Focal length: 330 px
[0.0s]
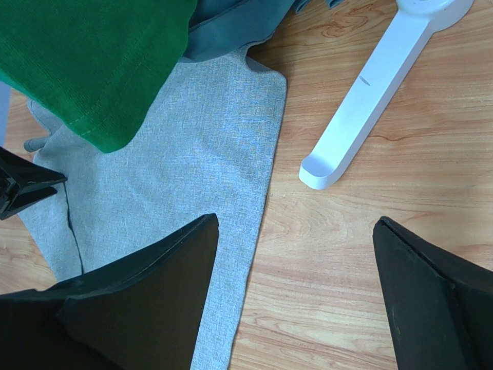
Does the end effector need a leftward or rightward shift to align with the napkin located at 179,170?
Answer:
Left
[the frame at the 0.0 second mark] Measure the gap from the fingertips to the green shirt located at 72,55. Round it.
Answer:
11 cm
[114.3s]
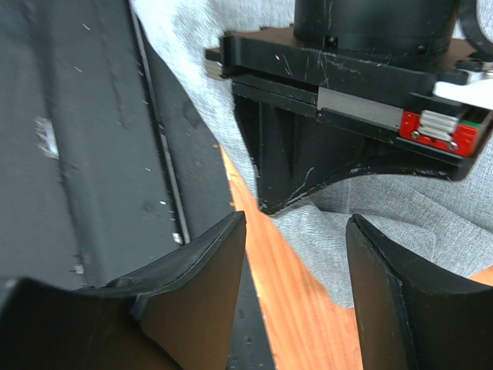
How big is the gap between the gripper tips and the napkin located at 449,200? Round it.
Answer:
13 cm
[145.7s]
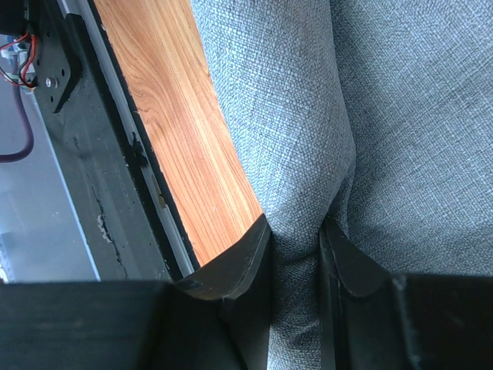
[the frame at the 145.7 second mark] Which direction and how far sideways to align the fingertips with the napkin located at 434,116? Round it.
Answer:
5 cm to the right
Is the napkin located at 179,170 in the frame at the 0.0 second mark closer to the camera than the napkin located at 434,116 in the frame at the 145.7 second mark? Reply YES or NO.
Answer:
NO
